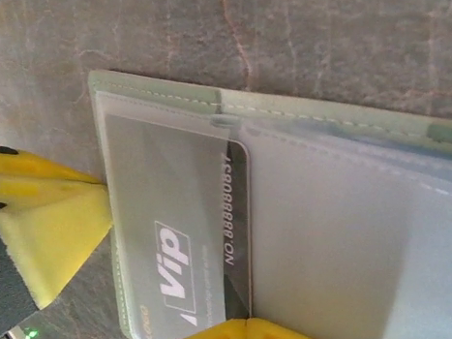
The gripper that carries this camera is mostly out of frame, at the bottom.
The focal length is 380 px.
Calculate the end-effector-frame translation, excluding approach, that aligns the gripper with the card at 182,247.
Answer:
left: 1.9cm, up: 1.2cm
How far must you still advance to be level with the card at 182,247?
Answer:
about 2.2cm
